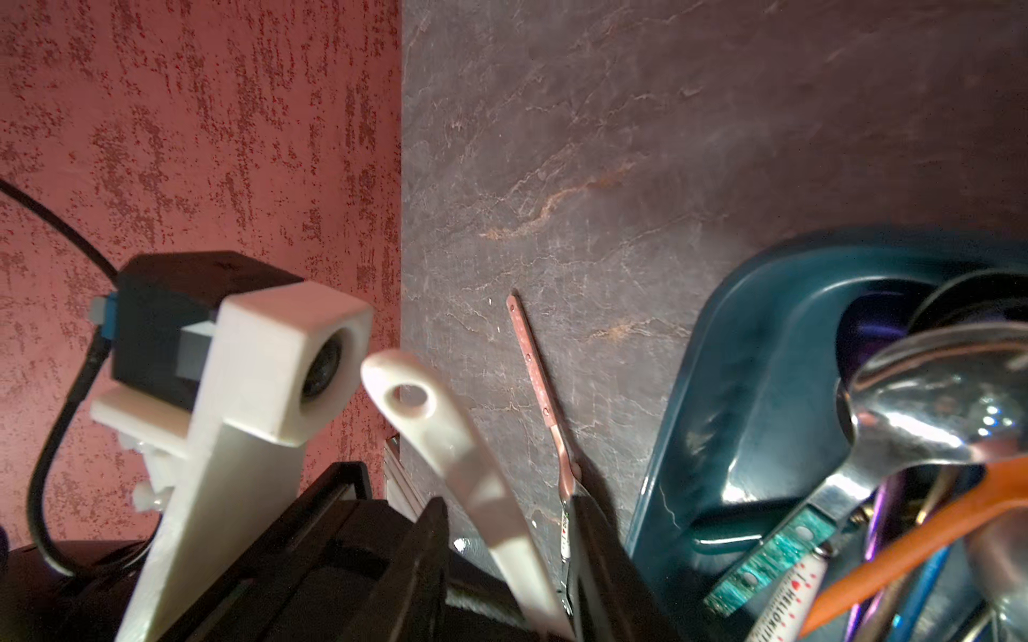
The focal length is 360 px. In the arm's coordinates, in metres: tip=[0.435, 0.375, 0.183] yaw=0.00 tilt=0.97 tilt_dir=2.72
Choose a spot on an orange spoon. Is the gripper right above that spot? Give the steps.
Orange spoon: at (883, 567)
Going straight down, the gripper lands at: (744, 398)
Error right in the picture ≈ 0.056 m
Error up in the picture ≈ -0.044 m
Picture right, in the arm's axes = (cos(yaw), sin(yaw)) = (cos(0.00), sin(0.00)) = (1.000, 0.000)
Picture up, in the arm's axes = (-sin(yaw), cos(yaw)) = (0.000, 1.000)
Move = error right * picture right + error up * picture up = 0.056 * (1.000, 0.000) + (-0.044) * (0.000, 1.000) = (0.056, -0.044) m
New position = tip + move = (0.435, 0.375) + (0.056, -0.044) = (0.491, 0.331) m
Distance to move = sqrt(0.056^2 + (-0.044)^2) = 0.071 m
Lined up (within 0.02 m)? 0.071 >= 0.02, so no
